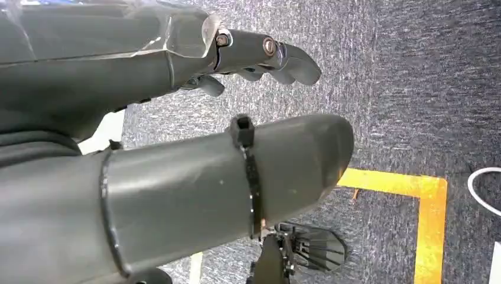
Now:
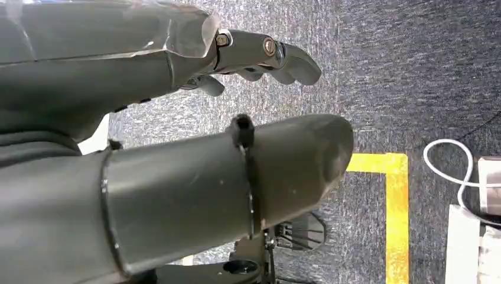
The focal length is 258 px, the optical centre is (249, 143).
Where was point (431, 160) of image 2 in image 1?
[476, 188]
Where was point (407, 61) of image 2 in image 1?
[456, 74]
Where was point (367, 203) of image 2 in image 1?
[396, 228]
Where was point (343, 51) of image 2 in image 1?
[380, 58]
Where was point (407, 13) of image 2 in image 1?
[460, 20]
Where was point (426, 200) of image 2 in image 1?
[467, 233]
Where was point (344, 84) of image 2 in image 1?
[379, 96]
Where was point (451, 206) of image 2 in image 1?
[496, 243]
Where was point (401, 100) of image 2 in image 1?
[444, 118]
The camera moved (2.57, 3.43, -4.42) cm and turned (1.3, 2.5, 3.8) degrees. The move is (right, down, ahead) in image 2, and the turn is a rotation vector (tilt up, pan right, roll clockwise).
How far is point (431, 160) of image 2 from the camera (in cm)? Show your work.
In image 1: (476, 188)
Lens distortion: small
Corrected for the turn = (476, 188) rotated by (-1.3, -2.5, -3.8) degrees = (460, 178)
Shift in x = 460 - 431 = 29 px
Pixels from centre = 460 - 249 = 211 px
Depth = (focal length * move right - pixels from centre * move ahead) / shift = (258 * 2.57 - 211 * (-4.42)) / 29 = (663.06 - (-932.62)) / 29 = 1595.68 / 29 = 55.0 cm
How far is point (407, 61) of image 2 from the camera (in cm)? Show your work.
In image 1: (456, 74)
Lens distortion: small
Corrected for the turn = (456, 74) rotated by (-1.3, -2.5, -3.8) degrees = (432, 70)
Shift in x = 432 - 407 = 25 px
Pixels from centre = 432 - 249 = 183 px
Depth = (focal length * move right - pixels from centre * move ahead) / shift = (258 * 2.57 - 183 * (-4.42)) / 25 = (663.06 - (-808.86)) / 25 = 1471.92 / 25 = 58.9 cm
